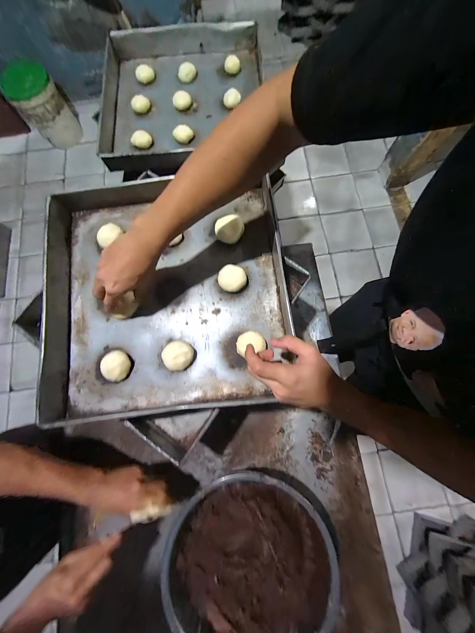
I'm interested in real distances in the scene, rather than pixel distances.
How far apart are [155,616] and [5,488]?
0.89 meters

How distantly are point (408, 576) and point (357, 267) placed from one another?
1.70 metres

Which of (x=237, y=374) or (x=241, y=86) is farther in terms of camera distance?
(x=241, y=86)

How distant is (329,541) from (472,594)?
109.1cm

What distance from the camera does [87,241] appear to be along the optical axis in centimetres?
52.0

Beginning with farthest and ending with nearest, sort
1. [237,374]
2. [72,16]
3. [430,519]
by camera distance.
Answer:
[72,16], [430,519], [237,374]

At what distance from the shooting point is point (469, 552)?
1089mm

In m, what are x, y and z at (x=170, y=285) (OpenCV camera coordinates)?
(-0.145, -0.067, 0.499)

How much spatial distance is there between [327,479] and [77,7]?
2.87 metres

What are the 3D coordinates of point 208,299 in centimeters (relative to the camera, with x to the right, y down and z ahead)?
(-6.0, -3.5, 47.7)

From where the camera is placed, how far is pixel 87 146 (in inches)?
80.41

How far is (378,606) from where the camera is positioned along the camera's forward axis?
52.5cm

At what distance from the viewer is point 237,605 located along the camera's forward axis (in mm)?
461

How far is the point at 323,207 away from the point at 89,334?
5.788 feet

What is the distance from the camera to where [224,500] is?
534mm

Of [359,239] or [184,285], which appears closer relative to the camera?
[184,285]

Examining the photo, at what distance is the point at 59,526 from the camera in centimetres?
70.5

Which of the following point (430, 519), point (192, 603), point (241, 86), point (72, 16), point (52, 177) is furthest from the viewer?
point (52, 177)

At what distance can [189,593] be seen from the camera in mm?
505

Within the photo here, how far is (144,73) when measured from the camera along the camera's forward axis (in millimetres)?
744

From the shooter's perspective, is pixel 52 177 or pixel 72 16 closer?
pixel 72 16

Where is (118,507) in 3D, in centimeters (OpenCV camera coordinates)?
(-22.7, 36.5, 44.2)

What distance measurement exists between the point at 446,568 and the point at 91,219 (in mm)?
1991
